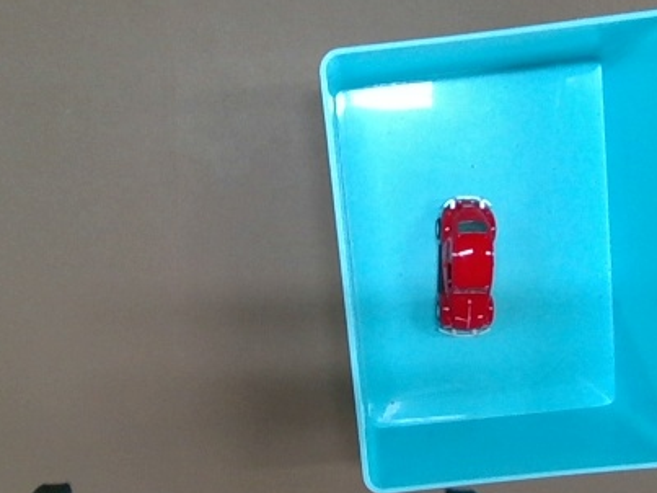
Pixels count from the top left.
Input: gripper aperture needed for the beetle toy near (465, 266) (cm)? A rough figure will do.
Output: 4
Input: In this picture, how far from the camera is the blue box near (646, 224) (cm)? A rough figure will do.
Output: 48
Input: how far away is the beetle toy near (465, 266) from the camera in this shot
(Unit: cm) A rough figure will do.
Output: 51
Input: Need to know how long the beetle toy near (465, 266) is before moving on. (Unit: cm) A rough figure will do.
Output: 11
